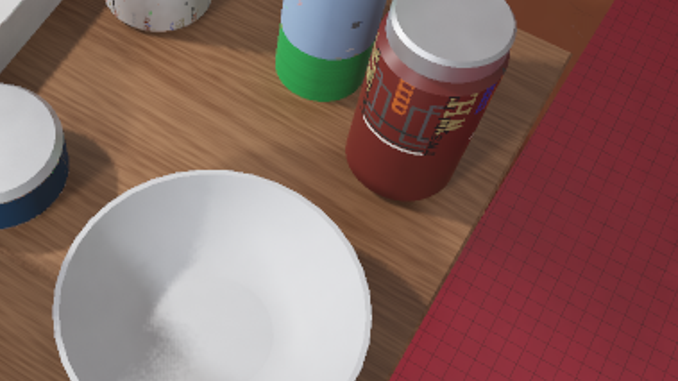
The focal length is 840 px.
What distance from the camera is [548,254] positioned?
125.4cm

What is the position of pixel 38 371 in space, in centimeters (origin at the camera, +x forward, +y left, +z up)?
(42.0, 15.8, -9.5)

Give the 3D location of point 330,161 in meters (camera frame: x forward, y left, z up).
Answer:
(0.523, 0.006, 0.017)

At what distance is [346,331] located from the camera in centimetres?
43.0

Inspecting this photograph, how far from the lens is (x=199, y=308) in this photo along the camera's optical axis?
0.451m

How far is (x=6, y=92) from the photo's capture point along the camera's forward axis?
471 mm

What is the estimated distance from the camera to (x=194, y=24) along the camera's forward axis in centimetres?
56.7

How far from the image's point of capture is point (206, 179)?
0.454 meters

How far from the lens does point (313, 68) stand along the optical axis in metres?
0.522

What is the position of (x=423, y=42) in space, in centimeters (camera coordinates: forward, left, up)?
(41.7, -3.9, 7.1)

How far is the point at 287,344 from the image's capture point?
0.448 meters

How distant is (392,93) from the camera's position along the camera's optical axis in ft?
1.446
